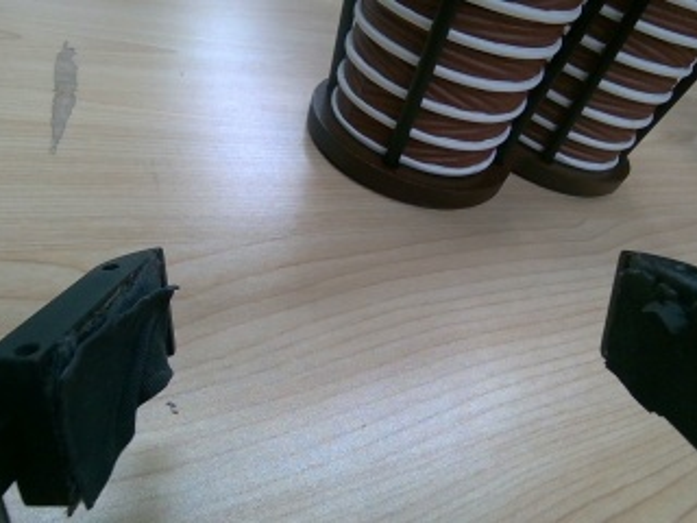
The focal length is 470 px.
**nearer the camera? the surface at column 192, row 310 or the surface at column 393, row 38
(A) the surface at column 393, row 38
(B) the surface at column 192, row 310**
B

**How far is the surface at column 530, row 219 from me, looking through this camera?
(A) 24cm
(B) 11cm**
A

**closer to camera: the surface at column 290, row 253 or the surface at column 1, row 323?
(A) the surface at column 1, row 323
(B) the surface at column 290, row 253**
A

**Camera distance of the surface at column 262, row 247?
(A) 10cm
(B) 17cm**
B

